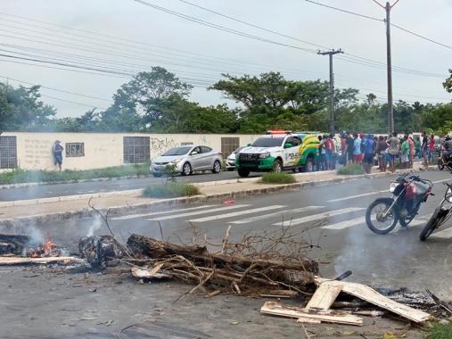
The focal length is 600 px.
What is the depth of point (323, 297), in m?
6.05
